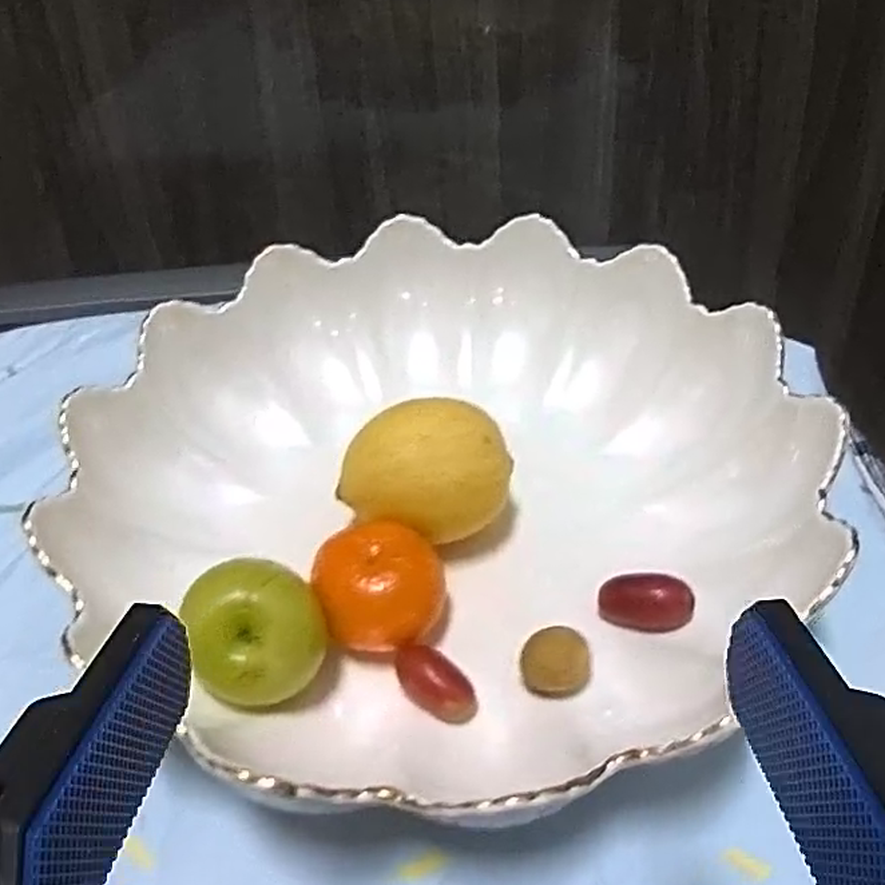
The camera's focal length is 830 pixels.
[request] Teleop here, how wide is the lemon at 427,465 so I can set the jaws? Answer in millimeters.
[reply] 57 mm.
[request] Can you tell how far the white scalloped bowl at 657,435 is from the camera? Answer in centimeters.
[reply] 34.1 cm.
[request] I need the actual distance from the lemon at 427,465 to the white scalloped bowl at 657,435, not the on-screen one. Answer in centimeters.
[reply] 11.1 cm.
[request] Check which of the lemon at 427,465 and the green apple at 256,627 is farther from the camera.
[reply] The lemon.
